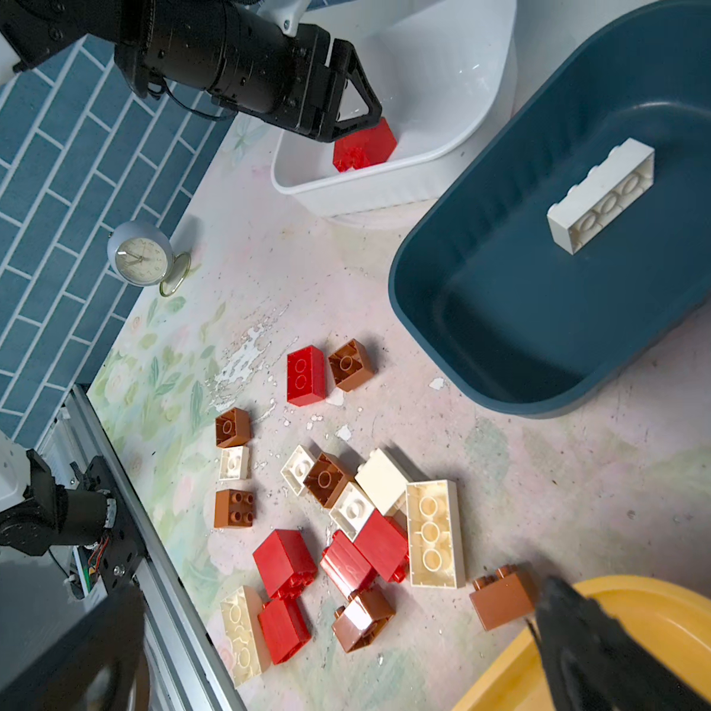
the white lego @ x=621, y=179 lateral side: Right
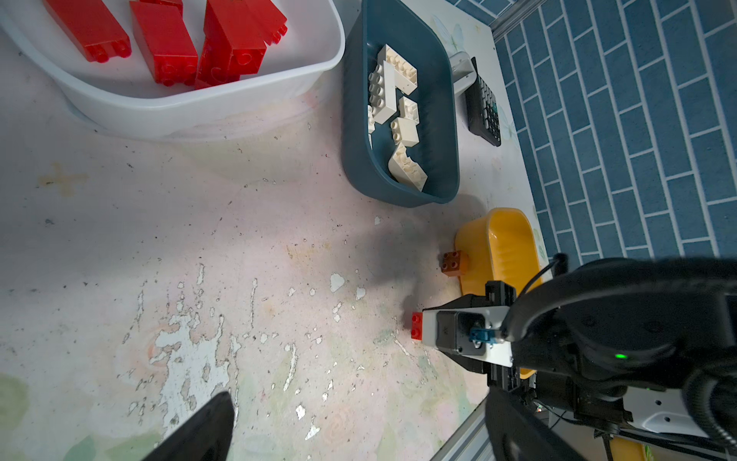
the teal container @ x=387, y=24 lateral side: Right
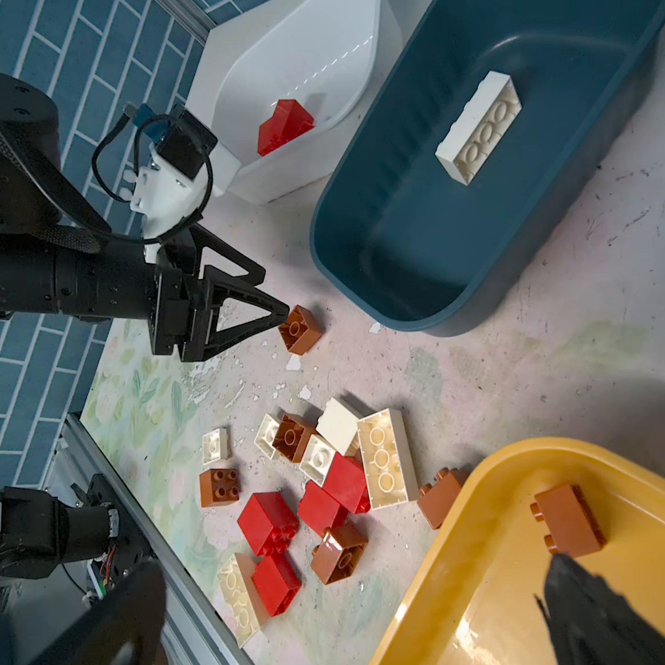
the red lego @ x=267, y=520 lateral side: Left
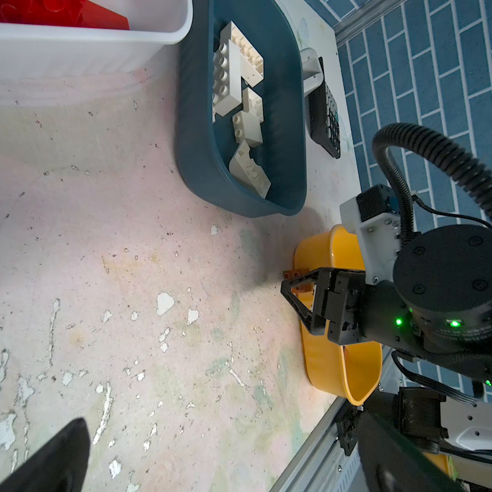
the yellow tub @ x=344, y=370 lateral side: Right
